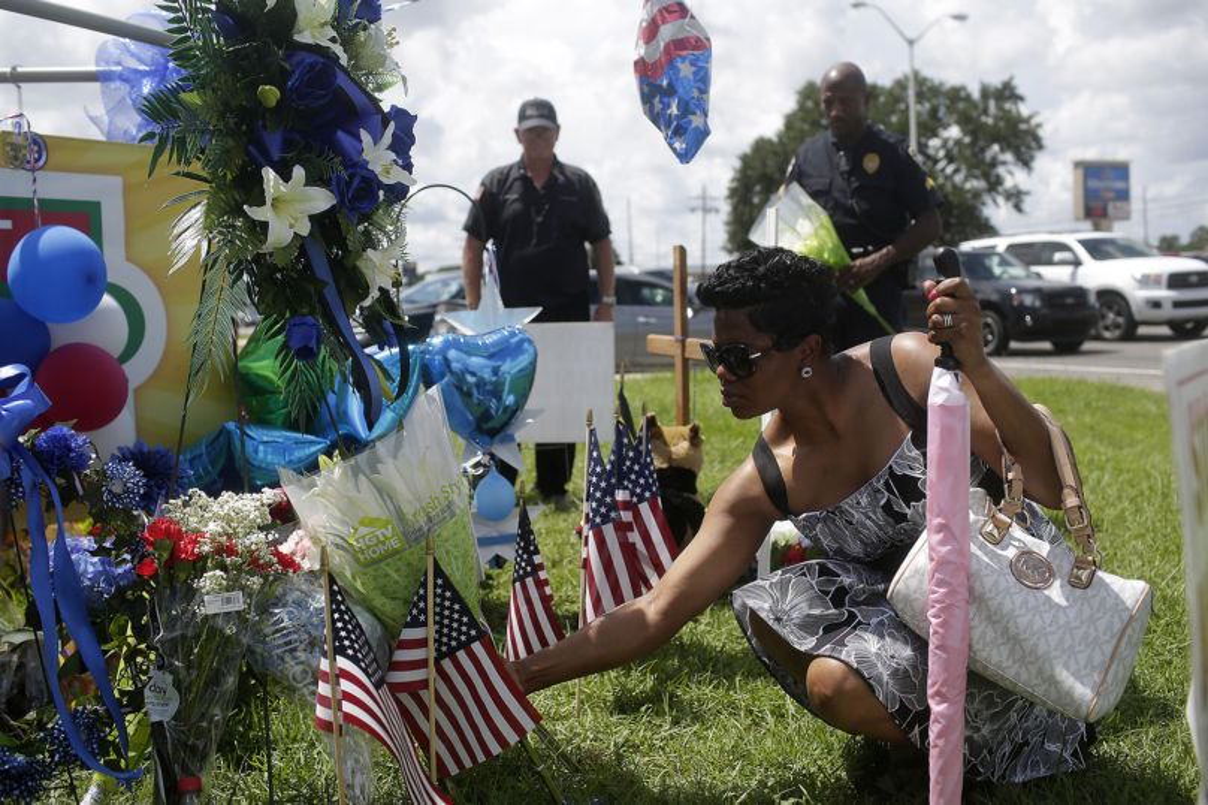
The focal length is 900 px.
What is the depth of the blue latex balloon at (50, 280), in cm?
257.6
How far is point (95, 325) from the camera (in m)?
3.018
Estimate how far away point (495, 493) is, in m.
3.502
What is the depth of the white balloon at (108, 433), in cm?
315.8
